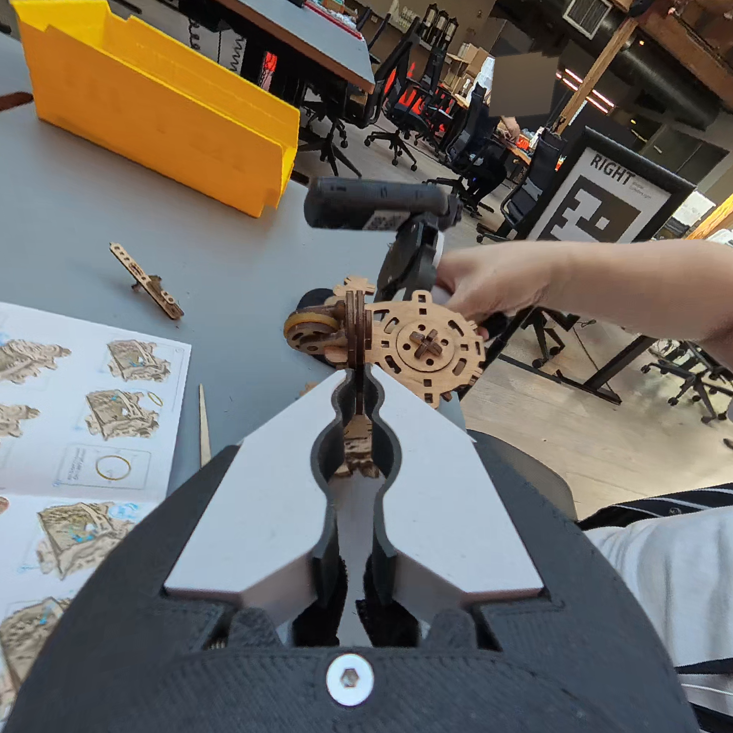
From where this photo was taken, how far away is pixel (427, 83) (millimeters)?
Approximately 5356 millimeters
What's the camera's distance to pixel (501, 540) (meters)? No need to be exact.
Approximately 0.07 meters
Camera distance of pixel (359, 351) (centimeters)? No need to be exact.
Approximately 14 centimeters
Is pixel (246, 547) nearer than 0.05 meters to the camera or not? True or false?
False
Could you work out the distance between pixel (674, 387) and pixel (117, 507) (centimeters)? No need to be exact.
Approximately 449 centimeters
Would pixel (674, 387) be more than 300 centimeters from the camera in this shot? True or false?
True
